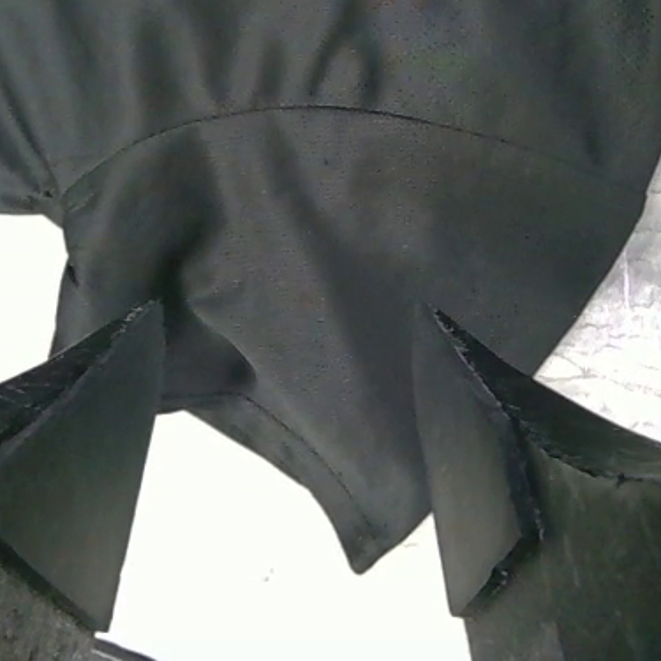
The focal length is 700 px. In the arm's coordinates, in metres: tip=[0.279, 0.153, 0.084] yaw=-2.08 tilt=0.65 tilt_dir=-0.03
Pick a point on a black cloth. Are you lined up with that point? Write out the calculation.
Black cloth: at (321, 74)
Spot straight below the gripper: (376, 225)
Gap right in the picture ≈ -0.017 m
Gap up in the picture ≈ 0.045 m
Picture right, in the arm's axes = (cos(yaw), sin(yaw)) = (cos(-2.08), sin(-2.08)) = (-0.487, -0.873)
Picture up, in the arm's axes = (-sin(yaw), cos(yaw)) = (0.873, -0.487)
Move = gap right · picture right + gap up · picture up = -0.017 · (-0.487, -0.873) + 0.045 · (0.873, -0.487) = (0.048, -0.007) m
Goal = tip + move = (0.279, 0.153) + (0.048, -0.007) = (0.327, 0.146) m
Distance to move = √(0.048² + (-0.007)²) = 0.049 m
Lined up (within 0.02 m)? 0.049 ≥ 0.02, so no
